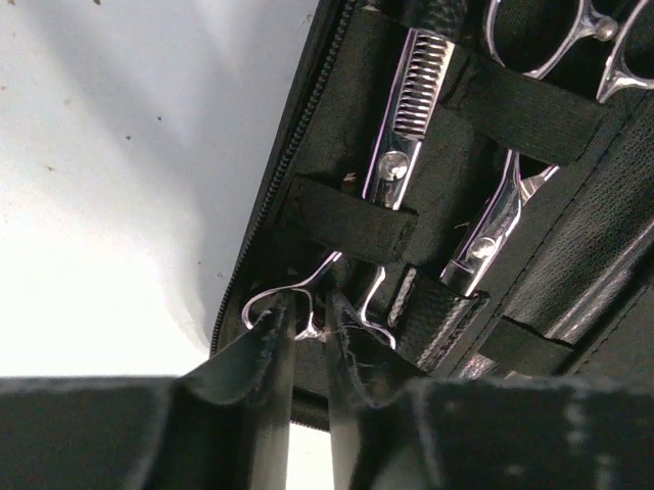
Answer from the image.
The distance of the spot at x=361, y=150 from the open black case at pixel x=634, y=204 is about 0.081 m.
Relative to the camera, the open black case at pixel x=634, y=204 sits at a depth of 0.130 m.
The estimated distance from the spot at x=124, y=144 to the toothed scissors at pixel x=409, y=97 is 0.090 m.
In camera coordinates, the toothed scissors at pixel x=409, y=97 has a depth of 0.119 m.
